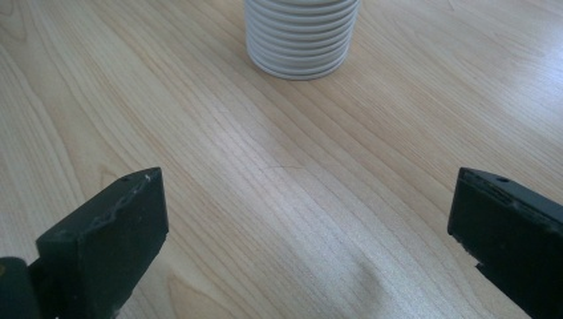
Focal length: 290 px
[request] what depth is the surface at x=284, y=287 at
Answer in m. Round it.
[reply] ~0.13 meters
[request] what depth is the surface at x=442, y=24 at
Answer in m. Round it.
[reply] ~0.23 meters
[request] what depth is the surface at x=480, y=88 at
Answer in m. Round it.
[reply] ~0.19 meters
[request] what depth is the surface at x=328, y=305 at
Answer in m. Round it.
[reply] ~0.12 meters
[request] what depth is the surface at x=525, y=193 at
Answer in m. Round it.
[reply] ~0.07 meters
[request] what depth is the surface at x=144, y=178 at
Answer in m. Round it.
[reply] ~0.08 meters
